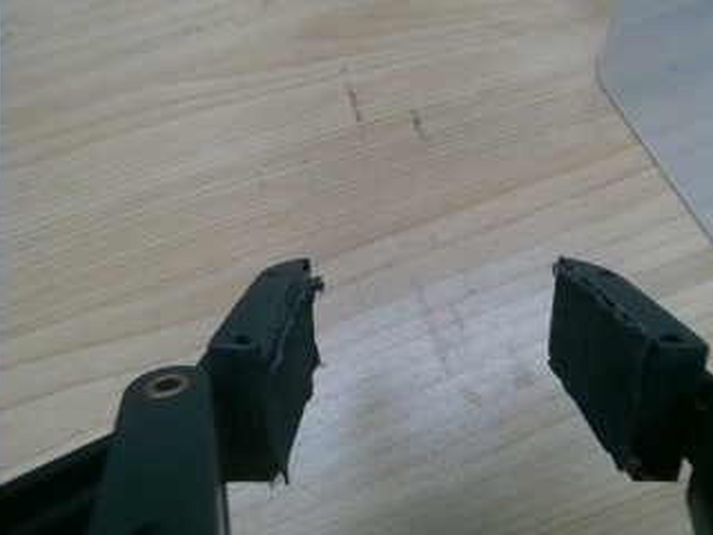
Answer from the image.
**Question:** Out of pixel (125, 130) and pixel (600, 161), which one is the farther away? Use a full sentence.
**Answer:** For pixel (125, 130) versus pixel (600, 161), the deeper object is pixel (125, 130).

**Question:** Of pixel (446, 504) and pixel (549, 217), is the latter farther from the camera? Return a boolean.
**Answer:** true

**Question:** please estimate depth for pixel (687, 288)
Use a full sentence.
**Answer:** In camera coordinates, pixel (687, 288) has a depth of 14.5cm.

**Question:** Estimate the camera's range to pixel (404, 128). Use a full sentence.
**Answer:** The camera is separated from pixel (404, 128) by 18.6cm.

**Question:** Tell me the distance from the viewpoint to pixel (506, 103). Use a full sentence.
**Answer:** Along the camera's viewing axis, pixel (506, 103) is 18.3cm out.

